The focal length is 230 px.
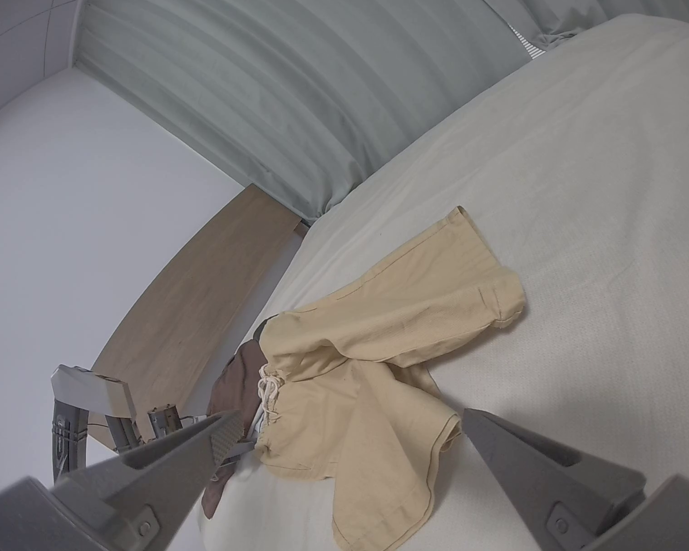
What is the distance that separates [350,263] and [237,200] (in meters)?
1.027

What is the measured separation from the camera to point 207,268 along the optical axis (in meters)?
1.017

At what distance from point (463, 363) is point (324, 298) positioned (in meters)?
0.365

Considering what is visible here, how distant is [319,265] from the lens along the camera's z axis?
742mm

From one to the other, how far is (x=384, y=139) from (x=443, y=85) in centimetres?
35.6

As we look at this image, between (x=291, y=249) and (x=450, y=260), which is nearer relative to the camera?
(x=450, y=260)

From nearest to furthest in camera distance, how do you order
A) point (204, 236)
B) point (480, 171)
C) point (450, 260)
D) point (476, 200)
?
point (450, 260), point (476, 200), point (480, 171), point (204, 236)

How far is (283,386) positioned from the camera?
38.7 cm

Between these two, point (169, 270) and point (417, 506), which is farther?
point (169, 270)

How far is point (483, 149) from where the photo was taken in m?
0.399

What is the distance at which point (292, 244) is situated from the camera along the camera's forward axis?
4.624 ft

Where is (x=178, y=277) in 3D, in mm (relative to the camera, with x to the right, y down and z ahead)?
(-738, 0, 922)

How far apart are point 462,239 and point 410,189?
1.081 ft

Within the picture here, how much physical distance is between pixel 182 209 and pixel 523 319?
1462mm

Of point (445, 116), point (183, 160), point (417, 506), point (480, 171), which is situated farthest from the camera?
point (183, 160)

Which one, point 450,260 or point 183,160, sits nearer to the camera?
point 450,260

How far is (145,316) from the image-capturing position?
2.566ft

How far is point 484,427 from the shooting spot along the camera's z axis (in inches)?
2.66

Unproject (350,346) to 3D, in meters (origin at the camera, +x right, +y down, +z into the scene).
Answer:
(0.005, 0.068, 0.217)

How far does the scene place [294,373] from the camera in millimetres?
334

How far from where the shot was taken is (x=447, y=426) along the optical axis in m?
0.114

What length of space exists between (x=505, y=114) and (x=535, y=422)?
62.1 centimetres

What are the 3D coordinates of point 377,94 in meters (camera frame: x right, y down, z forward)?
(0.136, -0.789, 0.881)
